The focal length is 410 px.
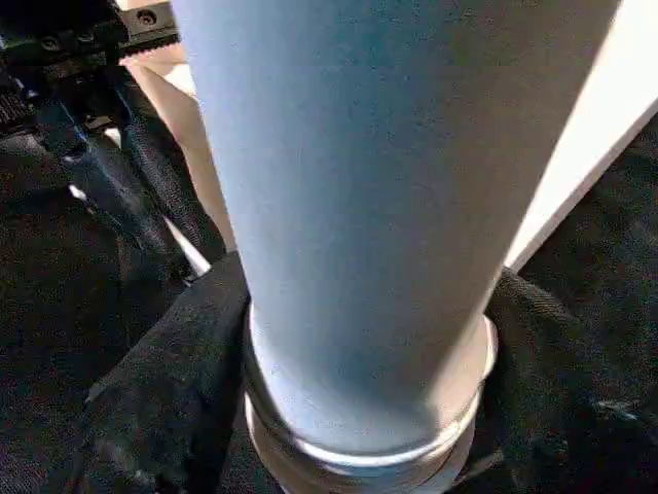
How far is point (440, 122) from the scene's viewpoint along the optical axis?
4.1 cm

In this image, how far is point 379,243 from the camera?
5.0 centimetres

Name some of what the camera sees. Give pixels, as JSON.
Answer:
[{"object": "leg", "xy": [360, 206]}]

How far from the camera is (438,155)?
0.04 m

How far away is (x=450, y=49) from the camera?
0.119ft

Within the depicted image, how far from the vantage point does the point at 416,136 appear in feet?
0.14
